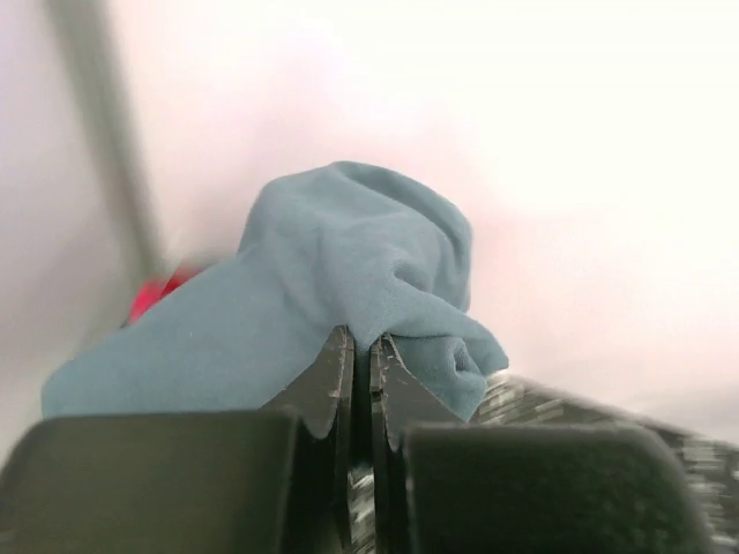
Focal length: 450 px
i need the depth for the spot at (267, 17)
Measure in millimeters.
343 mm
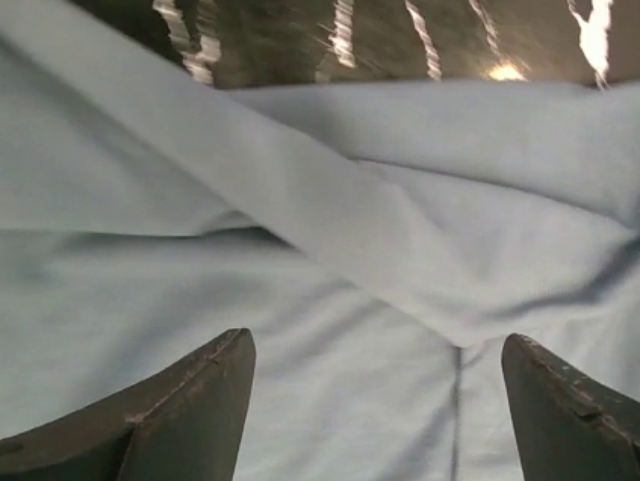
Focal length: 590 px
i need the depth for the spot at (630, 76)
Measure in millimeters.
228 mm
